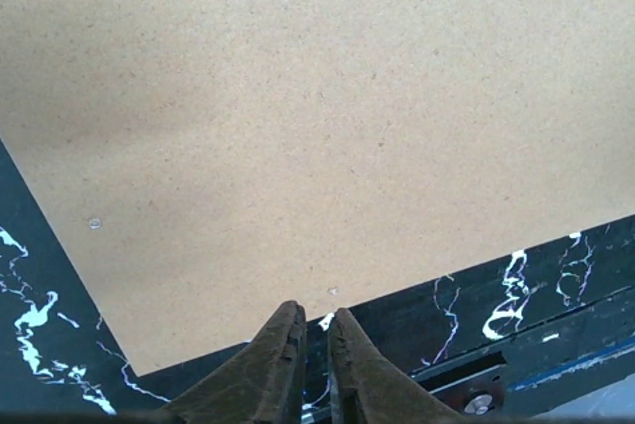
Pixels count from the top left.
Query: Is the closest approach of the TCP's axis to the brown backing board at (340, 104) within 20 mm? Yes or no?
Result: Yes.
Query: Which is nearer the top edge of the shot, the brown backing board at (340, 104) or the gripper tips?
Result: The brown backing board at (340, 104).
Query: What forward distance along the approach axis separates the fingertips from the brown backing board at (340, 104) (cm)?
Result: 8.4
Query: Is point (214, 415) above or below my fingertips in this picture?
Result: Below.
